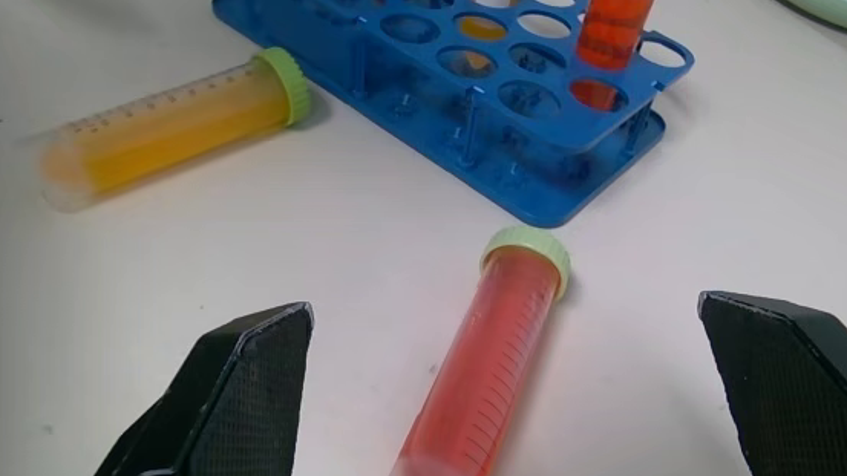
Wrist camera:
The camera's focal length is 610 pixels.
To approach the yellow test tube from the side away from the green cap at pixel 279,60, do I come in from the left or right, in the camera view?
left
From the camera's view, which side of the yellow test tube should you push, left or right, to slide it away from the green cap at pixel 279,60?
right
When a scanner sweeps this picture from top to bottom, does it reach the yellow test tube earlier than the green cap at pixel 279,60?
no
